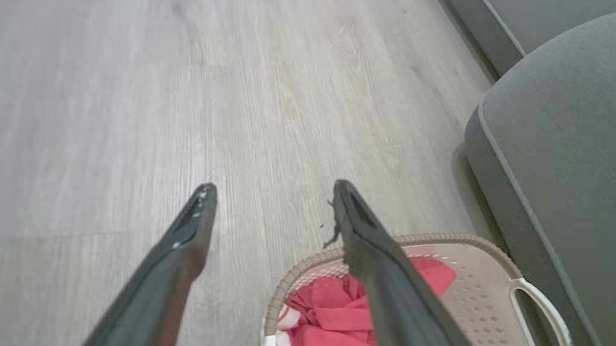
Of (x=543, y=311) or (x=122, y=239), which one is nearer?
(x=543, y=311)

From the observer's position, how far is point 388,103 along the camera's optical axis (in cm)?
63.5

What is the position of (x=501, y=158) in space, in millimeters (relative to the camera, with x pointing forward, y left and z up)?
(478, -299, 24)

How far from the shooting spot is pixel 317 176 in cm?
49.9

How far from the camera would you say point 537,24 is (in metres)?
0.65

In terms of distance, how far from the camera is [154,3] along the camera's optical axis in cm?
55.8

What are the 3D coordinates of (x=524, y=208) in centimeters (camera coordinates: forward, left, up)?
(45.1, -31.3, -5.1)

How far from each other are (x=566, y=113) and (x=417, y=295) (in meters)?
0.47

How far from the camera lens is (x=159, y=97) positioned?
1.545 ft

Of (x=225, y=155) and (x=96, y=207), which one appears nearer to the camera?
(x=96, y=207)

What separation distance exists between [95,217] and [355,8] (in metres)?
0.75

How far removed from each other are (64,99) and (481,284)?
0.64 meters

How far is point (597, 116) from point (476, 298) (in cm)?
26.7

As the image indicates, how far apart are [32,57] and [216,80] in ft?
1.00

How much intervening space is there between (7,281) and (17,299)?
26 millimetres

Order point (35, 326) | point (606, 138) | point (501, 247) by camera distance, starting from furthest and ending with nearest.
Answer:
point (501, 247)
point (606, 138)
point (35, 326)

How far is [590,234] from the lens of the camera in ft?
1.25

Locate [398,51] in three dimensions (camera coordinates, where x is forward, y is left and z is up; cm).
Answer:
(73.4, -22.5, 30.5)

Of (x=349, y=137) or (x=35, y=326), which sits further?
(x=349, y=137)

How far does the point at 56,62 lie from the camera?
1.437ft

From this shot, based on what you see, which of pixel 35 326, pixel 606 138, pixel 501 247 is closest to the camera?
pixel 35 326

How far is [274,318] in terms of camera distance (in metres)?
0.25

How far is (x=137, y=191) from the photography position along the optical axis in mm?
398
